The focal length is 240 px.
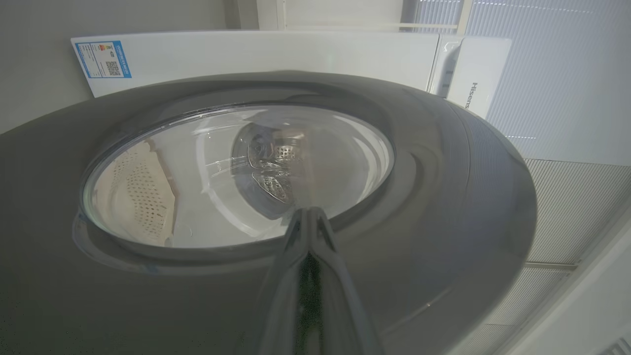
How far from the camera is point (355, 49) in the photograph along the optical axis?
378 mm

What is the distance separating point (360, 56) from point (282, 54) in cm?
12.8

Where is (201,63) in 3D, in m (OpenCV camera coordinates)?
(-0.194, -0.189, 0.405)

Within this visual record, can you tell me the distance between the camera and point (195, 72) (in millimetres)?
413

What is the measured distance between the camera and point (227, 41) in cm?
38.6

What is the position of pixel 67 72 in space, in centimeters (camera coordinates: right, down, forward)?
(-44.3, -18.1, 40.3)

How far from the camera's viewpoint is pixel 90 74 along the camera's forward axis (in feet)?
1.453

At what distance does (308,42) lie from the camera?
383mm

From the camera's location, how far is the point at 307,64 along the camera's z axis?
0.396m

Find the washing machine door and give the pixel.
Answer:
(443, 197)

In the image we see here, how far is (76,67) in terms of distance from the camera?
1.364ft

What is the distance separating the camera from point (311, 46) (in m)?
0.384
